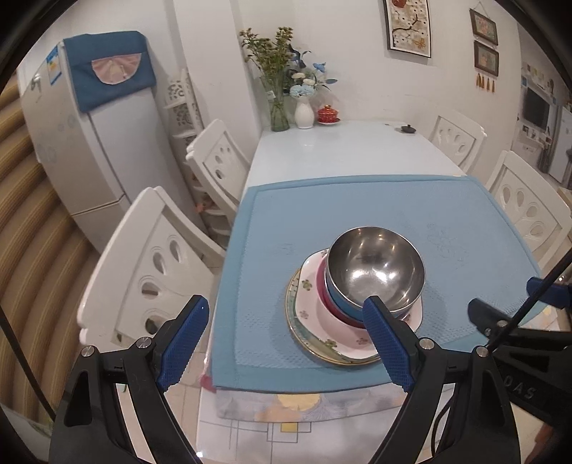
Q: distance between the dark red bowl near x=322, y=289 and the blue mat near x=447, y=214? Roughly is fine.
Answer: about 41 centimeters
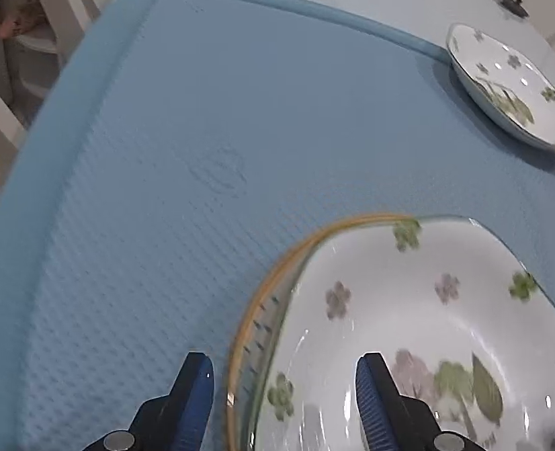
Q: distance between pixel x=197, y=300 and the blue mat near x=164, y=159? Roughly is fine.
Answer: about 8 centimeters
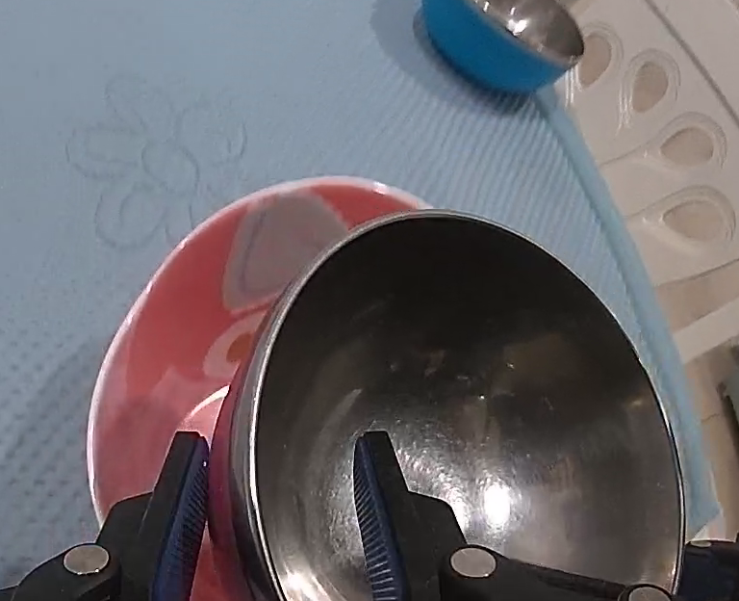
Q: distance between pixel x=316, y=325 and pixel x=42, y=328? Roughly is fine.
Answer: about 10 centimeters
